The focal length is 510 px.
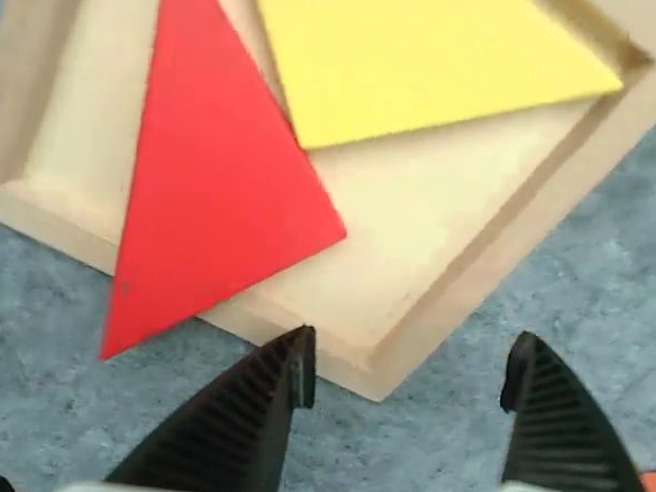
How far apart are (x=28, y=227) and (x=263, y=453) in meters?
0.079

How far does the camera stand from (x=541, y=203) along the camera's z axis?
0.115 m

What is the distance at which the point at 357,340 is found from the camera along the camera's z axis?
0.146 m

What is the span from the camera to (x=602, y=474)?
3.07 inches

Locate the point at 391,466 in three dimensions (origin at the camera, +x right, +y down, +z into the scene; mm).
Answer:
(22, 78, 178)

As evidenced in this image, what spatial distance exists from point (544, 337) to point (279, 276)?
0.080 meters

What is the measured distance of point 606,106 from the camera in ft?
0.347

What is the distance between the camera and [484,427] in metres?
0.167

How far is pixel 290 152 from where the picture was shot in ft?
0.365

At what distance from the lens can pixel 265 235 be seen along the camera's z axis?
0.394 ft

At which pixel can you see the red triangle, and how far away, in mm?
(210,189), 115 mm

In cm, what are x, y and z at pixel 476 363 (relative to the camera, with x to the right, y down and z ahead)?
(4.5, 3.6, 15.3)

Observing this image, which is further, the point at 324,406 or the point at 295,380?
the point at 324,406

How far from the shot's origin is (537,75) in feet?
0.331

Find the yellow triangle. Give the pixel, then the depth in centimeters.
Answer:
[417,44], 9.8 centimeters

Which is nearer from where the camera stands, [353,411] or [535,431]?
[535,431]

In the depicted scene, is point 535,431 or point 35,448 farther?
point 35,448

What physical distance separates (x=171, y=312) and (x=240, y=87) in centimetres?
5.9

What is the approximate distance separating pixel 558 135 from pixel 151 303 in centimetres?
10.4

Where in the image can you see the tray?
[507,247]
